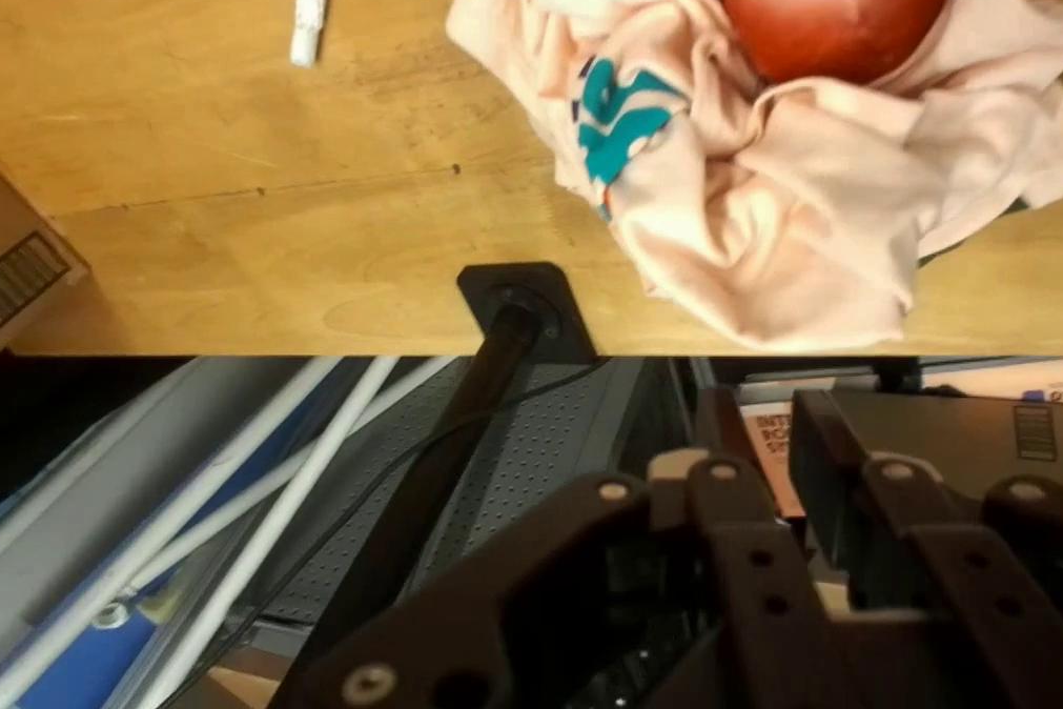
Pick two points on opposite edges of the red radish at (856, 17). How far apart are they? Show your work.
Actual size ≈ 7.2 cm
Endpoints: (729, 17), (938, 17)
Size in pixels = 938 - 729 = 209 px
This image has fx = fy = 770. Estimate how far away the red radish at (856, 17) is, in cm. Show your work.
Distance = focal length * actual size / size in pixels = 770 * 7.2 / 209 = 26.5 cm
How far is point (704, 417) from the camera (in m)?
0.153
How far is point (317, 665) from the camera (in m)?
0.086
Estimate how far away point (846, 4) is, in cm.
26.0
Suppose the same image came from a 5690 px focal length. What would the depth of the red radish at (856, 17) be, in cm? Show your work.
Distance = focal length * actual size / size in pixels = 5690 * 7.2 / 209 = 196.0 cm
